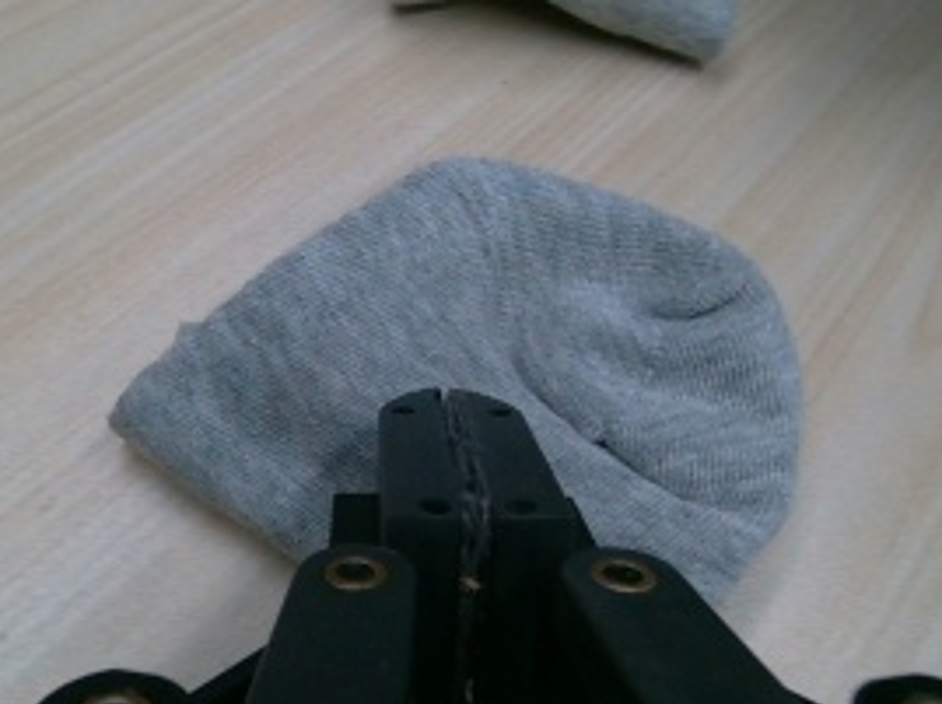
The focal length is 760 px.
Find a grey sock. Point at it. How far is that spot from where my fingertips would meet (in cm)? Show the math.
Where the fingertips would meet: pixel (446, 471), depth ≈ 11.4 cm
Grey sock: pixel (513, 288), depth ≈ 11.4 cm
Ahead = object depth - fingertip depth = 11.4 - 11.4 = 0.0 cm
Right of the fingertips ≈ 1.0 cm
Down from the fingertips ≈ -2.7 cm
Distance = √(ahead² + right² + down²) = √(0.0² + 1.0² + (-2.7)²) = 2.9 cm
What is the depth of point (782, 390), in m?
0.11
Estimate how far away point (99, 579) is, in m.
0.11
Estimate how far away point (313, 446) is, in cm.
9.7
